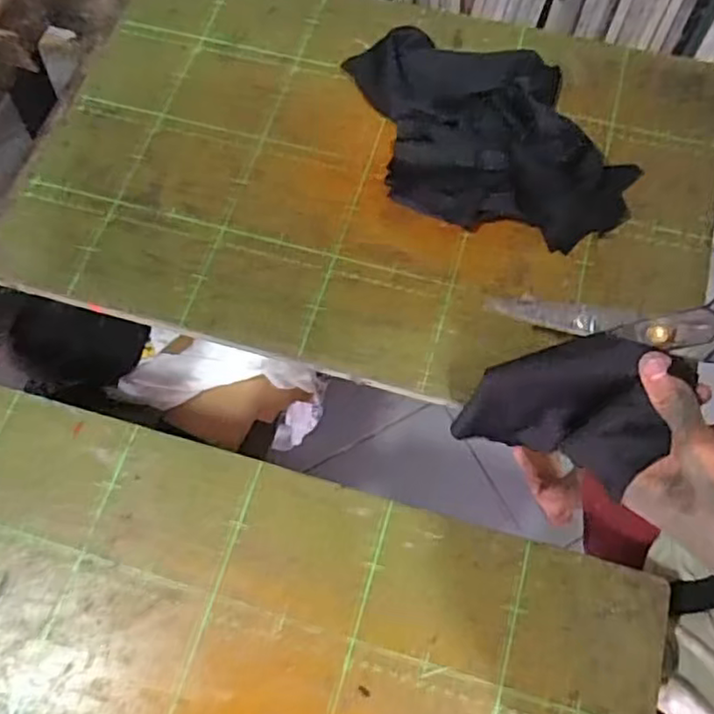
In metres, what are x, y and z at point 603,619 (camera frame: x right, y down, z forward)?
(0.166, 0.177, 0.438)

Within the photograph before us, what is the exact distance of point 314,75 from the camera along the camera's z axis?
0.632m

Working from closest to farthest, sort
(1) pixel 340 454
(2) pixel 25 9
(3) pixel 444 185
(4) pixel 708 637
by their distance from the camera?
(4) pixel 708 637, (3) pixel 444 185, (2) pixel 25 9, (1) pixel 340 454

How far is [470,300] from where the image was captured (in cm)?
53.1

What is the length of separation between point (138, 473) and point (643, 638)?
0.372 meters

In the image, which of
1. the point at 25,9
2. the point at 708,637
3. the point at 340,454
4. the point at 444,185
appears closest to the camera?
the point at 708,637

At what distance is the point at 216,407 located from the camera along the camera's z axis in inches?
45.49

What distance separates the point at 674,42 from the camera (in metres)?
1.438

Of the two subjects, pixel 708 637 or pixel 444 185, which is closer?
pixel 708 637

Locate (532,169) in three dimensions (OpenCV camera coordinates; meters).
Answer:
(0.149, -0.159, 0.552)

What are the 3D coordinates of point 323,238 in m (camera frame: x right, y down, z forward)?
(-0.028, -0.101, 0.559)

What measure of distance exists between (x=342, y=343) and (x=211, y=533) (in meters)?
0.175

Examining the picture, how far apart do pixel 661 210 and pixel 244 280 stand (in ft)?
1.184

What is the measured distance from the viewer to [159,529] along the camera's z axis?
0.478m

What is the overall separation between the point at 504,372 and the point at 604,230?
199mm

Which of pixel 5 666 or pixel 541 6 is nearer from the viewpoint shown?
pixel 5 666

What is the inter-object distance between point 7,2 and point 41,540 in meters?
0.505

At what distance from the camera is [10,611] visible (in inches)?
18.17

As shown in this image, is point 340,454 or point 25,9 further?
point 340,454

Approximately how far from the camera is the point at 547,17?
140.5 cm

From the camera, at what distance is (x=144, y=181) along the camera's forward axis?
588mm

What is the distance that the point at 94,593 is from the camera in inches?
18.26

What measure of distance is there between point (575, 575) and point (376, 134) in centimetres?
40.6
